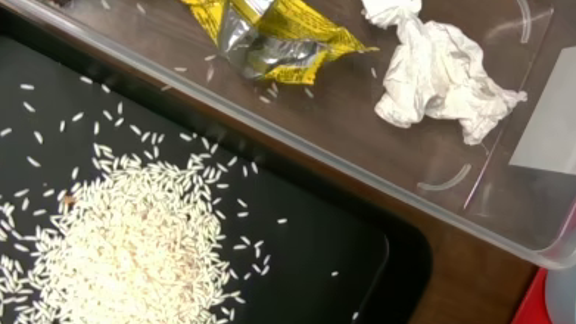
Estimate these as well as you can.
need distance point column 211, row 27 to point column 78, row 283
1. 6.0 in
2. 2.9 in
1. 6.0 in
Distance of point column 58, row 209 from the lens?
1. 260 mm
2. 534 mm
1. 260 mm
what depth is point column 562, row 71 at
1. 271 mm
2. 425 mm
1. 271 mm
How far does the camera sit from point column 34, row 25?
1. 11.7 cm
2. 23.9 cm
2. 23.9 cm
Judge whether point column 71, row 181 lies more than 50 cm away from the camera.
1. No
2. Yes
1. No
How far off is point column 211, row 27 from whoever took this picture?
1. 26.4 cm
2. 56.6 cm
1. 26.4 cm
